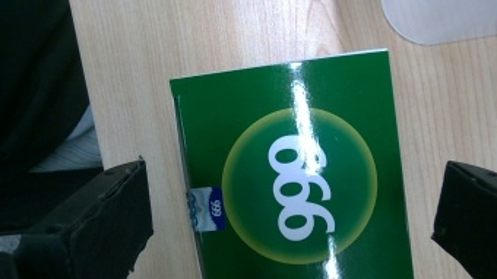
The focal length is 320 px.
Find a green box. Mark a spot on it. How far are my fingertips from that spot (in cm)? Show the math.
Where the fingertips would meet: pixel (289, 171), depth ≈ 11.2 cm
Green box: pixel (288, 135), depth ≈ 10.8 cm
Ahead = object depth - fingertip depth = 10.8 - 11.2 = -0.4 cm
Right of the fingertips ≈ 0.0 cm
Down from the fingertips ≈ -1.3 cm
Straight-line distance = sqrt(ahead^2 + right^2 + down^2) = sqrt((-0.4)^2 + 0.0^2 + (-1.3)^2) = 1.4 cm
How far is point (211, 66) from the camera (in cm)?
17.8
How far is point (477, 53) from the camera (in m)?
0.188
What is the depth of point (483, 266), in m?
0.077
